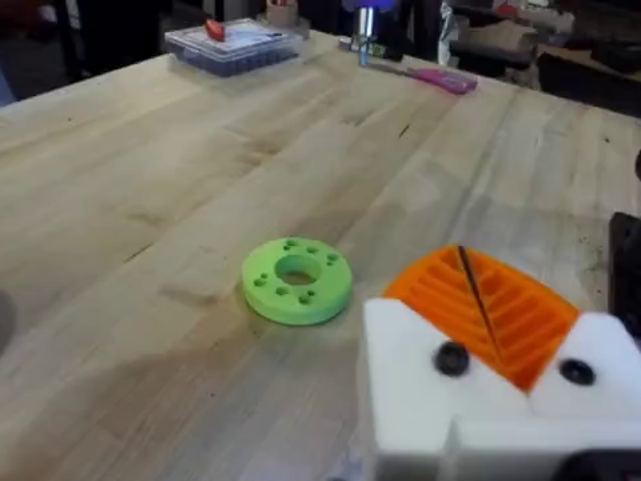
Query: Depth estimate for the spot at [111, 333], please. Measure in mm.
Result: 348
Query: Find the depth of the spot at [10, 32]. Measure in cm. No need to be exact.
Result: 325
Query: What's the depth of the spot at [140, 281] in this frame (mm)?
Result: 392
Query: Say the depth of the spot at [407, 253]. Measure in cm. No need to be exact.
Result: 46
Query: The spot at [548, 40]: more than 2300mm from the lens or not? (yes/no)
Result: No.
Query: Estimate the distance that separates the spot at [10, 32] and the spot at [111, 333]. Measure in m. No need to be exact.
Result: 3.73
